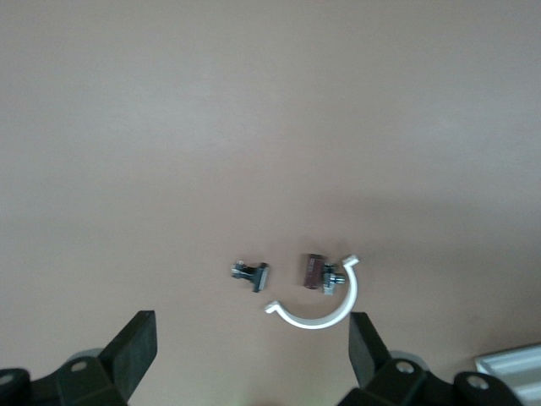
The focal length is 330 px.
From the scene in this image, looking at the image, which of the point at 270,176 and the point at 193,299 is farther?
the point at 193,299

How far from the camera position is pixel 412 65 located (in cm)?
56.6

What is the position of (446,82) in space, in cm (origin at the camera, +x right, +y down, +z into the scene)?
(30.3, -21.7, 56.8)

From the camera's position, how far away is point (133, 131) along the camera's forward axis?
600 mm

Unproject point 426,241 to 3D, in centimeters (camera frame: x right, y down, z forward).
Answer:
(28.8, 6.6, 61.4)

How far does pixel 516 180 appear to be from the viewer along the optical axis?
591mm

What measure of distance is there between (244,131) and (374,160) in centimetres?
24.2

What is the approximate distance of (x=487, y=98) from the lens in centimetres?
57.0

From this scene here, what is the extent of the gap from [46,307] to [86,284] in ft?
0.333

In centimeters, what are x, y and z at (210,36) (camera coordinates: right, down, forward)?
(-11.0, -29.7, 56.9)

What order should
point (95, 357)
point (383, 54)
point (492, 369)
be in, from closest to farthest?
point (95, 357), point (383, 54), point (492, 369)

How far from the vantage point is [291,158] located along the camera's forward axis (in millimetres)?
598

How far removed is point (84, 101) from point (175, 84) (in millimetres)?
172

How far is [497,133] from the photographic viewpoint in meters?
0.578

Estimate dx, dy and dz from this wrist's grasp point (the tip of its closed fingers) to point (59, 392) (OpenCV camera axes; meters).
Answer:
(-0.054, -0.007, -0.067)

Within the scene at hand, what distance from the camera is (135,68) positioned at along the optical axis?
582mm

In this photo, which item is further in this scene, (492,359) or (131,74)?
(492,359)

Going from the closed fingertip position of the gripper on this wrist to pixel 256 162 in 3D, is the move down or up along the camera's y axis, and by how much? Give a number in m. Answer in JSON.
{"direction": "up", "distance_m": 0.142}

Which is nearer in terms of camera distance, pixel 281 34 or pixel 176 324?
pixel 281 34

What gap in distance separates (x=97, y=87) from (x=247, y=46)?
281 mm

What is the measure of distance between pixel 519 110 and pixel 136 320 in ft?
2.261

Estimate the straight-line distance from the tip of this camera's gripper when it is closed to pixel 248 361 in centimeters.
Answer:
56.4

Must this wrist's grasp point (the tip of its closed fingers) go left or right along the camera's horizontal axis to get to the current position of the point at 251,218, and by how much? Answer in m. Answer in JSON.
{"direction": "left", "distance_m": 0.031}

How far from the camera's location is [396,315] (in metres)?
0.639

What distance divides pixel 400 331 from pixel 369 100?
447 millimetres

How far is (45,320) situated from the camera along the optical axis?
668 mm

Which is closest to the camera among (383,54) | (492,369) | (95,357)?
(95,357)
